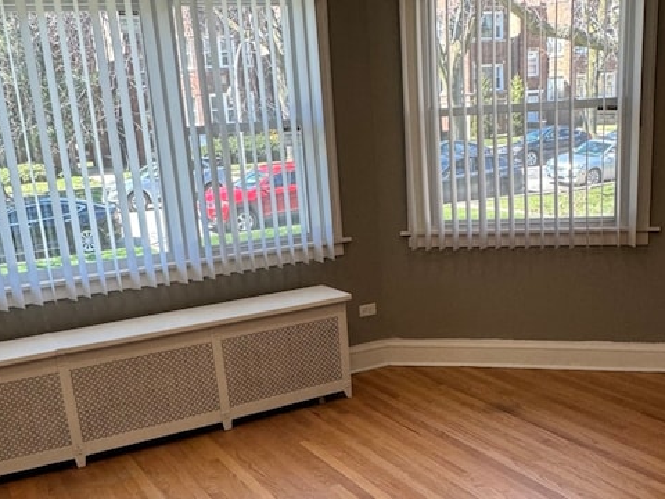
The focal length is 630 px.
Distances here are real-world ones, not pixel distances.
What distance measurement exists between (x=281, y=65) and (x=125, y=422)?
1.92 meters

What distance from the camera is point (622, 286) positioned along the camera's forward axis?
344cm

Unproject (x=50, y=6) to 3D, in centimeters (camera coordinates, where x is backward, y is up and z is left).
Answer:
(-283, 108, 125)

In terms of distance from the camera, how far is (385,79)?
353 cm

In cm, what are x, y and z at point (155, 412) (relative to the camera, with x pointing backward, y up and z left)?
(-299, -76, 83)

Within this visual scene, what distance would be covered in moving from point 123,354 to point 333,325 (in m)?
1.04

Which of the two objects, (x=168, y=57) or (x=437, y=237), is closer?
(x=168, y=57)

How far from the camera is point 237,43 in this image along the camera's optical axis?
319 cm

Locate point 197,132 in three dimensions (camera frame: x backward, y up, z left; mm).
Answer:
(-3176, 584, 673)

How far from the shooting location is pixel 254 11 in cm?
319

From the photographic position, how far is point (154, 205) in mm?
3130

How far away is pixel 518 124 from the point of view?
132 inches

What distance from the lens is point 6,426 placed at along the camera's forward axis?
108 inches

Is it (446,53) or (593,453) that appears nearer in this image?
(593,453)

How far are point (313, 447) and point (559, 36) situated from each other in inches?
93.3

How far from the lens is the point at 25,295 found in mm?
2989

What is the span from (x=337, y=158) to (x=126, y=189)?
1.14m

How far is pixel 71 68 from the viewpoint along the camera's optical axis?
2885 mm

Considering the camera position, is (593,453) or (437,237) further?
(437,237)

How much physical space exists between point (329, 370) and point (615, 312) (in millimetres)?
1628

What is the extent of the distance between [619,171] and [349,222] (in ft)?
4.84
